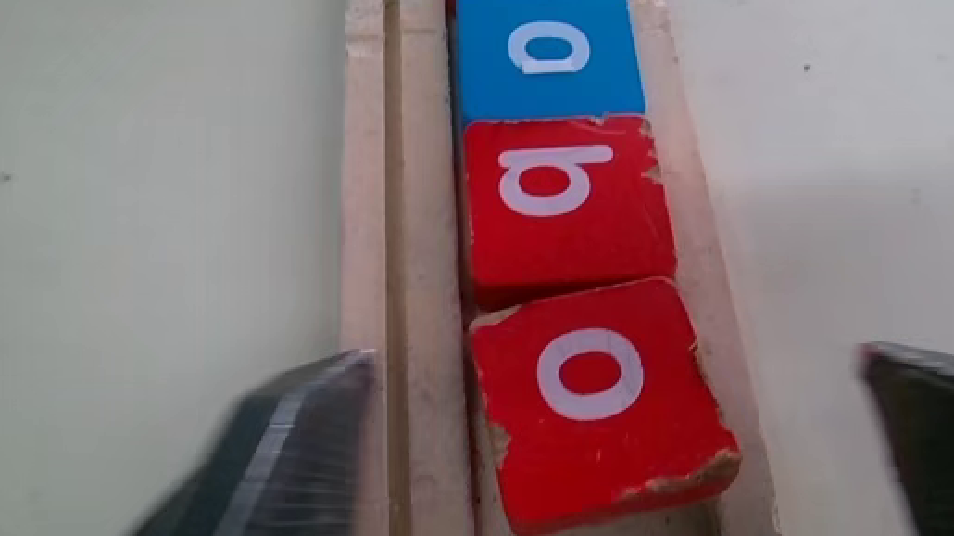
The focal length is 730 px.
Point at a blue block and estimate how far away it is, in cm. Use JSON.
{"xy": [565, 36], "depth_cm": 12.2}
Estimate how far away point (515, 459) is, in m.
0.09
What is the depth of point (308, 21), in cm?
13.8
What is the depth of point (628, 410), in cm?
9.2
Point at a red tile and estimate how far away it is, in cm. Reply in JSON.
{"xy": [606, 427], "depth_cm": 9.1}
